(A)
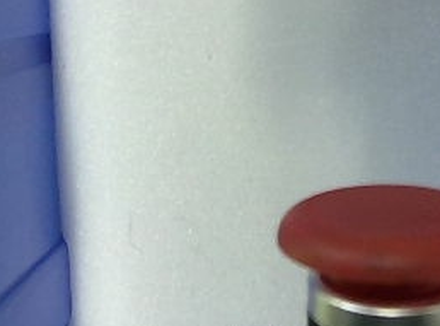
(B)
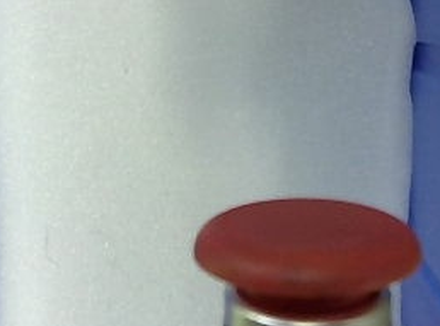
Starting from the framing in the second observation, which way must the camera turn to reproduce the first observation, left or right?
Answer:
Left.
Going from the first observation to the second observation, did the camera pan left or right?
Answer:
Right.
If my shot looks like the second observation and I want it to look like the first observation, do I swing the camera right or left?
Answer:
Left.
